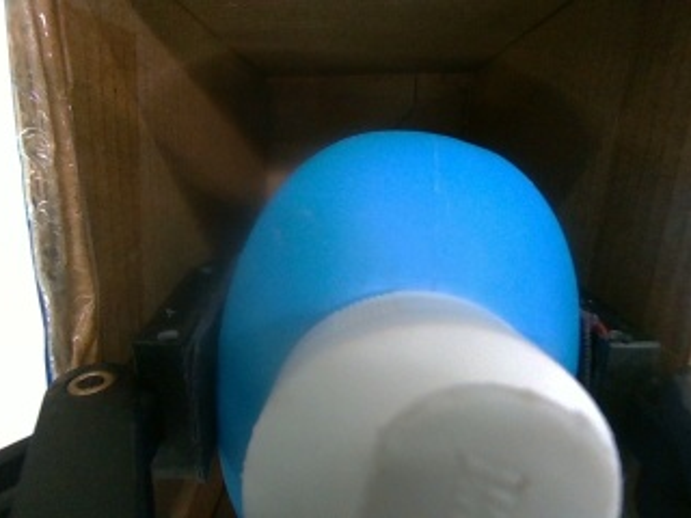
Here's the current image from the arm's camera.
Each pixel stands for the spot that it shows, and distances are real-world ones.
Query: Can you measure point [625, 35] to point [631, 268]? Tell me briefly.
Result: roughly 48 mm
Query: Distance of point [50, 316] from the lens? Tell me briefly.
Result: I'd estimate 70 mm.
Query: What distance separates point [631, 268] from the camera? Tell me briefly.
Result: Looks like 76 mm.
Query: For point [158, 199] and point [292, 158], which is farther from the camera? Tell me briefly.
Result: Point [292, 158] is more distant.
